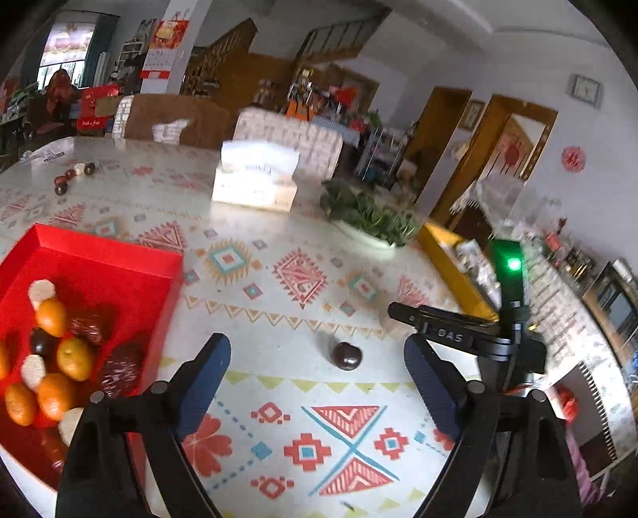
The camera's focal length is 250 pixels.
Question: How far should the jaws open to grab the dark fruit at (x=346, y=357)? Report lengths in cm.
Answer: 2.9 cm

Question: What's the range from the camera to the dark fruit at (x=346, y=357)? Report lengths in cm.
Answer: 21.1 cm

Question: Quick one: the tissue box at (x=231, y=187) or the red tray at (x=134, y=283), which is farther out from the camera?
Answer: The tissue box

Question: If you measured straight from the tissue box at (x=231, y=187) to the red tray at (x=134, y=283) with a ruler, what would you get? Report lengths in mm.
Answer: 219 mm

